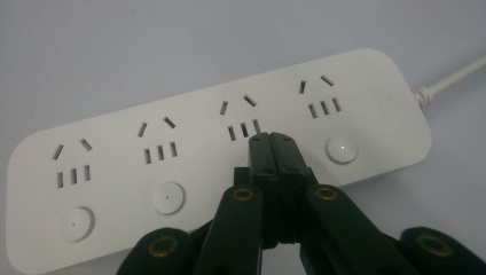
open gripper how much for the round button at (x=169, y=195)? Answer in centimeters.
1.4 centimeters
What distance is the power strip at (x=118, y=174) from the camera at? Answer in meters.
0.116 meters
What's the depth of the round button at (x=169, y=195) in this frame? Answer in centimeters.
11.1 centimeters
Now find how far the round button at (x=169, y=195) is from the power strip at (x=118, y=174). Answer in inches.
1.1 inches
